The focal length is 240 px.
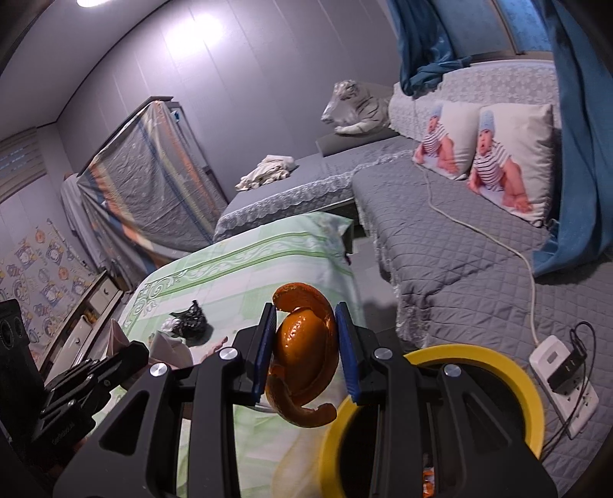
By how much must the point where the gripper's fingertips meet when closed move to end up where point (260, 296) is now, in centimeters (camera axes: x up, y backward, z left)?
(-5.7, -32.1, 9.1)

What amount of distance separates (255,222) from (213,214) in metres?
0.725

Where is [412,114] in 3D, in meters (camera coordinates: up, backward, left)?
(0.977, -1.379, -0.773)

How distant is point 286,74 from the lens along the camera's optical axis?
69.58 inches

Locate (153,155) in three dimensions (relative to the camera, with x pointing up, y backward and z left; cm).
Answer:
(83.2, -164.9, 135.8)

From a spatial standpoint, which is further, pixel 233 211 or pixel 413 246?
pixel 233 211

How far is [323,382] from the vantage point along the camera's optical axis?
3.90 inches

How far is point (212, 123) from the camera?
200.5cm

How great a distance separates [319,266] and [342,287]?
0.224 ft

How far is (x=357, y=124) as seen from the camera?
1.796 meters

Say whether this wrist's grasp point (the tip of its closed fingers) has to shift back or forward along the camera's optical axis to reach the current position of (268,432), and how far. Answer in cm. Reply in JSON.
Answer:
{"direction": "forward", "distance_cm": 9.1}

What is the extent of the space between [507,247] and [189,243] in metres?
2.338

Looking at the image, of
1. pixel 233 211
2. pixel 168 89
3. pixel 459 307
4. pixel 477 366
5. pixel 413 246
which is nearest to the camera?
pixel 477 366

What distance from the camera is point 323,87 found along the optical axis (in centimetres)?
184.0

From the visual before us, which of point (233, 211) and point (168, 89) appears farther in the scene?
point (168, 89)

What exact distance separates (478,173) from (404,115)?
1146 millimetres

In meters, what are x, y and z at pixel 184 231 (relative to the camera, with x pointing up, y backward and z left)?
(0.166, -2.033, 1.158)

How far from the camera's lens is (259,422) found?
0.234 meters

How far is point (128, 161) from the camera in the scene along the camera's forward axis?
5.416ft

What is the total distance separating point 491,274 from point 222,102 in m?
2.454

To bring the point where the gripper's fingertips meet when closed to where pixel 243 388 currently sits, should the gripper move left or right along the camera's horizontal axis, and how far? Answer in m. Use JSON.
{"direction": "left", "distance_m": 0.022}

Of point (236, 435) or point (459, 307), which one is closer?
point (236, 435)

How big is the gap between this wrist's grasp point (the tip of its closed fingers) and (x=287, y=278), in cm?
34.4

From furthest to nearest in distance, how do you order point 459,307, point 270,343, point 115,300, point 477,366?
point 115,300 > point 459,307 > point 477,366 > point 270,343

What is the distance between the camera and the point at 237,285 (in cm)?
51.1

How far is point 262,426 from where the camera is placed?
22.8cm

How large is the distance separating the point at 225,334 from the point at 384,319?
0.774 metres
